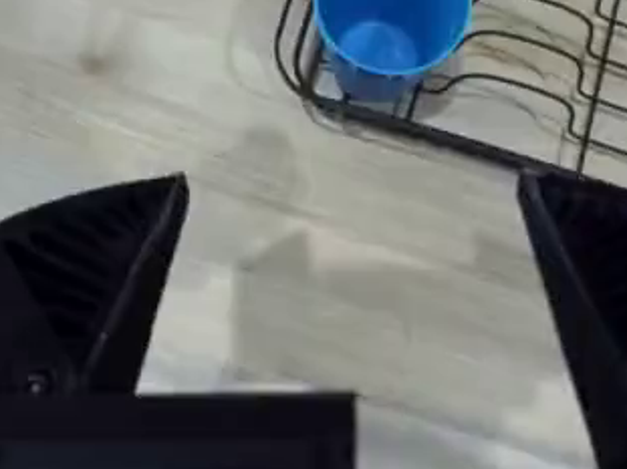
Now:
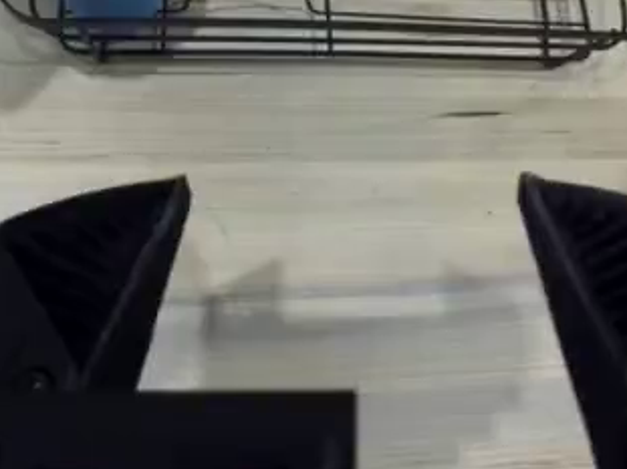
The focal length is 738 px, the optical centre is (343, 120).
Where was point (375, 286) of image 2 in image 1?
[544, 448]
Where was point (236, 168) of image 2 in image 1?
[439, 272]
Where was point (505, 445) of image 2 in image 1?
out of view
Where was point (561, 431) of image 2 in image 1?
out of view
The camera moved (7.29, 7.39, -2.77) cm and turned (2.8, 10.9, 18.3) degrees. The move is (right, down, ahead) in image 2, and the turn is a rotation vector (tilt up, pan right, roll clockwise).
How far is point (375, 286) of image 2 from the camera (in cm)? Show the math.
Match in image 1: (544, 448)
Lens distortion: small
With the camera's turn undone = (544, 448) rotated by (-2.8, -10.9, -18.3) degrees = (499, 419)
Shift in y = 419 - 286 = 133 px
Pixels from centre = 419 - 120 = 299 px
Depth = (focal length · move down - pixels from centre · move ahead) / shift = (738 · 7.39 - 299 · (-2.77)) / 133 = (5453.82 - (-828.23)) / 133 = 6282.05 / 133 = 47.2 cm
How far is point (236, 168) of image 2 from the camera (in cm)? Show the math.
Match in image 1: (439, 272)
Lens distortion: small
With the camera's turn undone = (439, 272) rotated by (-2.8, -10.9, -18.3) degrees = (349, 292)
Shift in y = 292 - 168 = 124 px
Pixels from centre = 292 - 120 = 172 px
Depth = (focal length · move down - pixels from centre · move ahead) / shift = (738 · 7.39 - 172 · (-2.77)) / 124 = (5453.82 - (-476.44)) / 124 = 5930.26 / 124 = 47.8 cm
